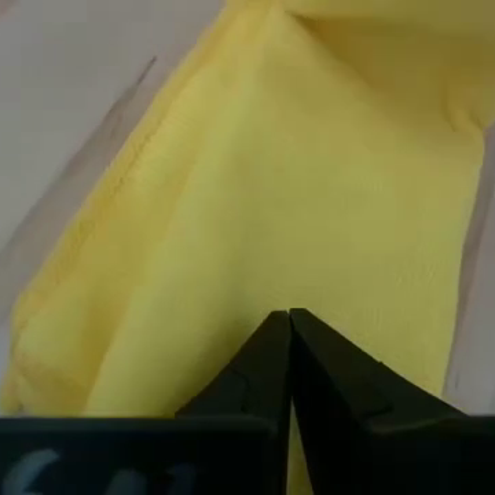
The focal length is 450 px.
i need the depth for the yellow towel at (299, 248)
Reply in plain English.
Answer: I'd say 128 mm.
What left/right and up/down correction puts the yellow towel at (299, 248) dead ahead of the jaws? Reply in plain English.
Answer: 5 mm right and 13 mm up should do it.
